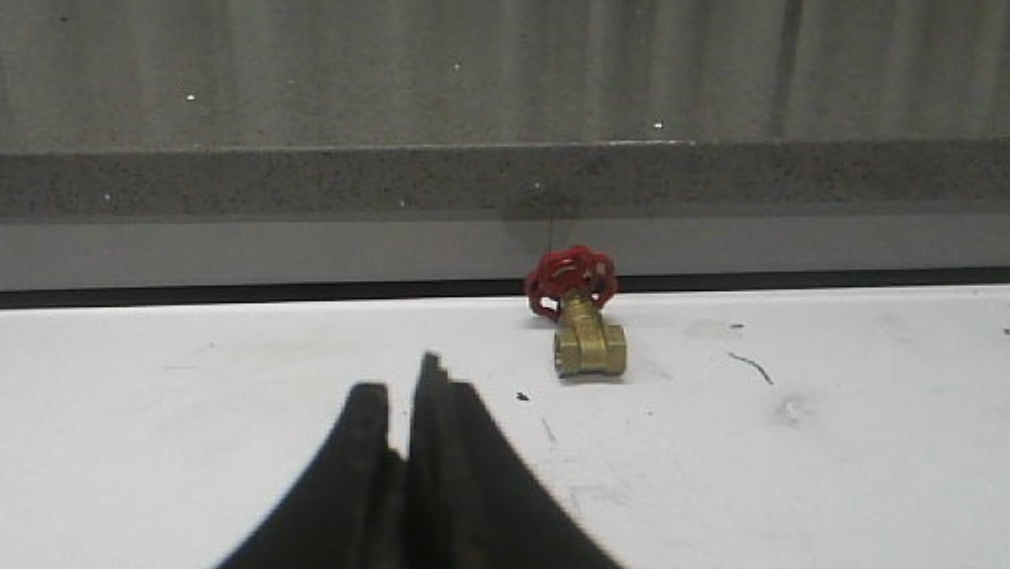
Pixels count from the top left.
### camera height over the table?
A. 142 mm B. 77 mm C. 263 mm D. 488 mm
C.

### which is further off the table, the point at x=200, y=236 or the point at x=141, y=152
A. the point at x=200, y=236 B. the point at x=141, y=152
B.

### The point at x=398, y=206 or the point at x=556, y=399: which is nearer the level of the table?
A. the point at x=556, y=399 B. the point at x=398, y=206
A.

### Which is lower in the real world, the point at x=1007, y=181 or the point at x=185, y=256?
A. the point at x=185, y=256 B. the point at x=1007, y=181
A.

